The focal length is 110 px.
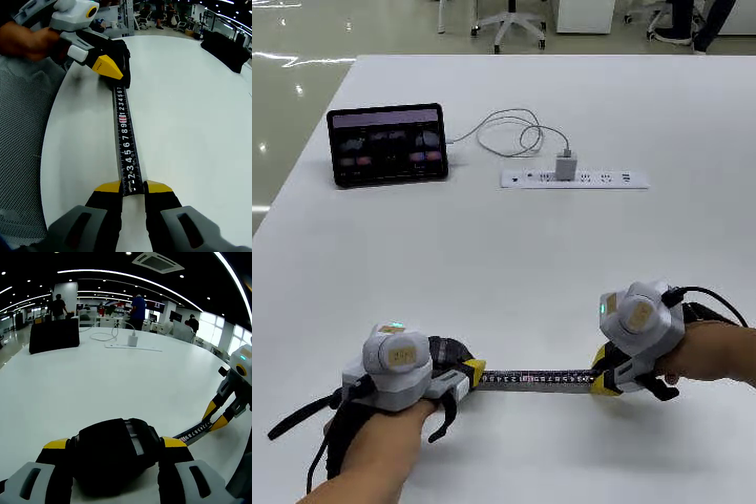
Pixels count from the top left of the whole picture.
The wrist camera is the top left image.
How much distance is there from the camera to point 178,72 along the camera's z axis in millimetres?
226

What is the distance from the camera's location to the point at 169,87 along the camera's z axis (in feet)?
0.658

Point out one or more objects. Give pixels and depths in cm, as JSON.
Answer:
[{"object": "blade", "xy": [124, 136], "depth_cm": 14.1}, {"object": "case", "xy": [122, 52], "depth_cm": 15.4}]

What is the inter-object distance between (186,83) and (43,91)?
336 millimetres

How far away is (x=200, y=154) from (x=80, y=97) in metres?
0.237

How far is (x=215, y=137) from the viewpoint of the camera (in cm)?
13.9

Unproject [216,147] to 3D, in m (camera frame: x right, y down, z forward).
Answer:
(0.143, 0.033, 0.131)

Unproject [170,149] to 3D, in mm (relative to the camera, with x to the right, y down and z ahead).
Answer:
(60, 32, 141)

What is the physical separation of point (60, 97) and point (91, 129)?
0.137 m

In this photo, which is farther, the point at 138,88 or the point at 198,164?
the point at 138,88

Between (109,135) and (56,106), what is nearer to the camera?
(109,135)

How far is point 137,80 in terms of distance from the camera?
8.58 inches

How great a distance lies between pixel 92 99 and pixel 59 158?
4.79 inches

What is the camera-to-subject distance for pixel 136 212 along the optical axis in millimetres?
105

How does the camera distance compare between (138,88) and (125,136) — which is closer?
(125,136)

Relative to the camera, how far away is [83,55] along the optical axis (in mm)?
136

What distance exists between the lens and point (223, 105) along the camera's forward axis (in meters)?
0.168

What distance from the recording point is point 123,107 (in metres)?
0.168
